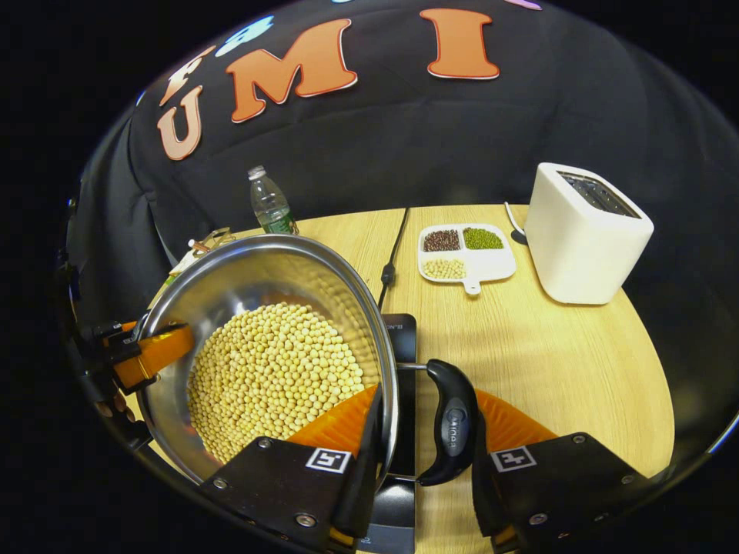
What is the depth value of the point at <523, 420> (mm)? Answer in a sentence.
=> Along the camera's viewing axis, the point at <523, 420> is 75 millimetres out.
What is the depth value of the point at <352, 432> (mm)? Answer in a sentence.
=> Along the camera's viewing axis, the point at <352, 432> is 84 millimetres out.
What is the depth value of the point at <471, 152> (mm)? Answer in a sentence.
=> Along the camera's viewing axis, the point at <471, 152> is 429 millimetres out.
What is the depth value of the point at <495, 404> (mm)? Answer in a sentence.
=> Along the camera's viewing axis, the point at <495, 404> is 97 millimetres out.
